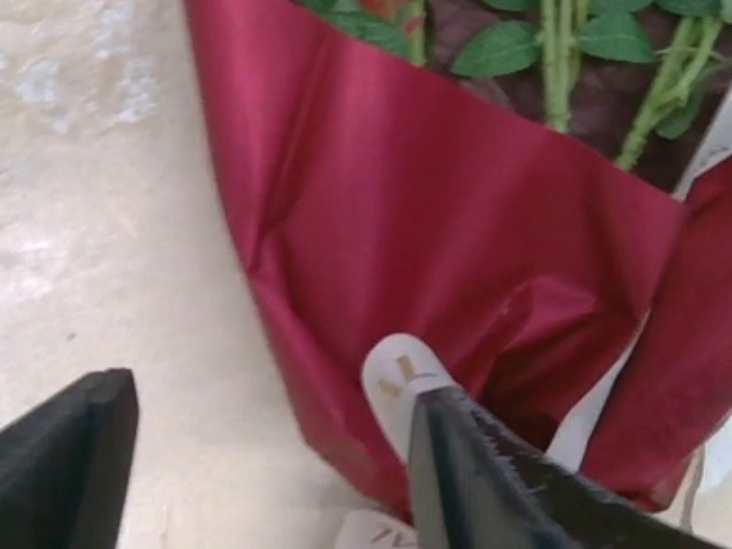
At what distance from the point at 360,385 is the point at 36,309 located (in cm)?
11.7

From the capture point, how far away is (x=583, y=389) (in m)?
0.243

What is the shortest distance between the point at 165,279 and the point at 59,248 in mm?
38

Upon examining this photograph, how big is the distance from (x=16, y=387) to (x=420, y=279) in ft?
0.481

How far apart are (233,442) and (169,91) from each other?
0.415ft

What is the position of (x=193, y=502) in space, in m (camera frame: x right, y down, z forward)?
(-0.063, 0.083, 0.296)

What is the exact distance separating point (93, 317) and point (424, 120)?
13.3 centimetres

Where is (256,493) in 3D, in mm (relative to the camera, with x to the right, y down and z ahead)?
(-41, 80, 300)

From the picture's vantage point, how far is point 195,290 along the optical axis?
0.286 meters

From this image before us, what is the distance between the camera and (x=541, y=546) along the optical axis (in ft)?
0.273

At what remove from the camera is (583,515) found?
0.086 metres

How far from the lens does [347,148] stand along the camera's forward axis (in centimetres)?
24.4

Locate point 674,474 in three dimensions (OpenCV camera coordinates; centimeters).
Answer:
(9.4, 6.1, 25.8)

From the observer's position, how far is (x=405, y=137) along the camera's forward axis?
24.2cm

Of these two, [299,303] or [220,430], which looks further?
[220,430]

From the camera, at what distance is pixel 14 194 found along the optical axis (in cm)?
26.9

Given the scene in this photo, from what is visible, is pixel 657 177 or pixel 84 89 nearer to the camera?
pixel 84 89

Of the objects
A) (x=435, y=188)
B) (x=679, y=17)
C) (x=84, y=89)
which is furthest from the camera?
(x=679, y=17)

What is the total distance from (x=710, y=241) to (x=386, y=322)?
0.330 ft

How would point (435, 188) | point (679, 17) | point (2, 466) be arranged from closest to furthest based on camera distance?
point (2, 466) → point (435, 188) → point (679, 17)

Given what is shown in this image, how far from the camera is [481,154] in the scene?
230mm

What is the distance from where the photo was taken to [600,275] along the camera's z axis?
23.4 centimetres

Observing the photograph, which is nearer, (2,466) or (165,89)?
(2,466)
